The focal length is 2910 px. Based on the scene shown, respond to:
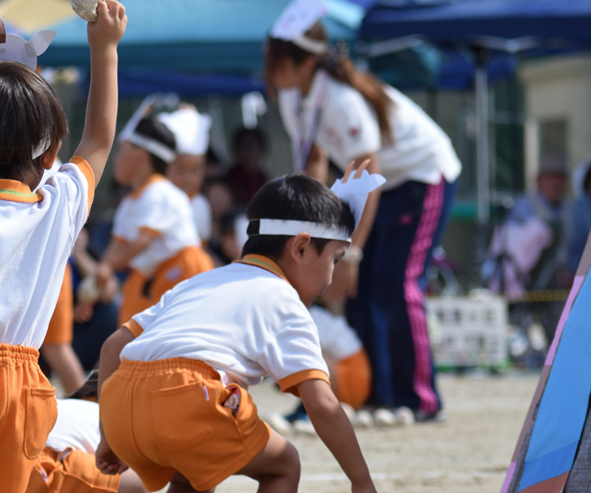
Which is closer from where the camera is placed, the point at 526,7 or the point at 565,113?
the point at 526,7

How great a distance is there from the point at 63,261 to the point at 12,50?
0.55 meters

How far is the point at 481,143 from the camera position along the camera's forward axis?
24277 millimetres

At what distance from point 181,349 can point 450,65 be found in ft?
70.2

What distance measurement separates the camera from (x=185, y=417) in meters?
6.75

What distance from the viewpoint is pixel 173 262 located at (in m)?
15.3

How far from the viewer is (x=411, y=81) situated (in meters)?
26.2

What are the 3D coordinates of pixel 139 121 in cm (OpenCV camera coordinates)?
(-83, -66, 1538)

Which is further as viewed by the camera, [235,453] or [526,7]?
[526,7]

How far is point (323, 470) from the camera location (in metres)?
12.4

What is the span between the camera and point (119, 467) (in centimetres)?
726

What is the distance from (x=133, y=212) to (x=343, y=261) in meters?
1.41

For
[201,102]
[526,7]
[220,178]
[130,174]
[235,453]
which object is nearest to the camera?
[235,453]

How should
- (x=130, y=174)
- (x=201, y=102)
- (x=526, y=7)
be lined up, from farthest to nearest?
1. (x=201, y=102)
2. (x=526, y=7)
3. (x=130, y=174)

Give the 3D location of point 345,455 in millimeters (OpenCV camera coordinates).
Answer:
(115, 481, 6681)

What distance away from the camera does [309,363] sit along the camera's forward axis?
6.83 metres

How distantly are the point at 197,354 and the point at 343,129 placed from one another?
290 inches

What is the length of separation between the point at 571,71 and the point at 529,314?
15843mm

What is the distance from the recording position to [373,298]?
50.7 ft

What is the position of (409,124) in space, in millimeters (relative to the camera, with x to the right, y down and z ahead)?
(578, -619, 14738)

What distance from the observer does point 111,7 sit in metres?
6.57

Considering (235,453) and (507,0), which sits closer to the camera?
(235,453)

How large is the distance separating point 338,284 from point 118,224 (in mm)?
1218
